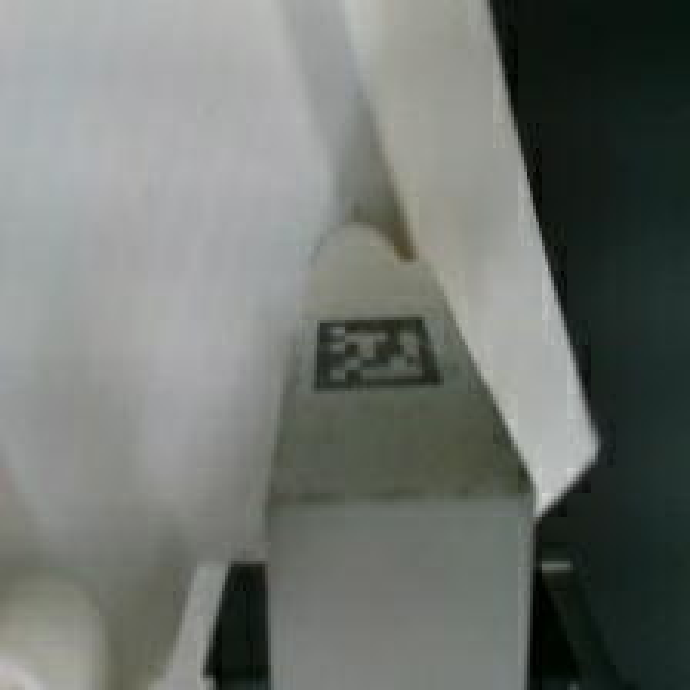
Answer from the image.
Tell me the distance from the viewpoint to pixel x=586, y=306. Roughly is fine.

roughly 150 mm

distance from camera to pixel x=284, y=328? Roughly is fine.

roughly 145 mm

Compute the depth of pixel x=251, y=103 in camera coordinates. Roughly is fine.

roughly 135 mm

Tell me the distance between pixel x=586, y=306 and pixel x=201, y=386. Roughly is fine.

roughly 118 mm

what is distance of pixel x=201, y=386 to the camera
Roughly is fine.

roughly 147 mm

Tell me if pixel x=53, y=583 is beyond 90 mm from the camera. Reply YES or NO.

YES

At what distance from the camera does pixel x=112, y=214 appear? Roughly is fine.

roughly 138 mm

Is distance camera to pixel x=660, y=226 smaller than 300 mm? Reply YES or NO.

YES

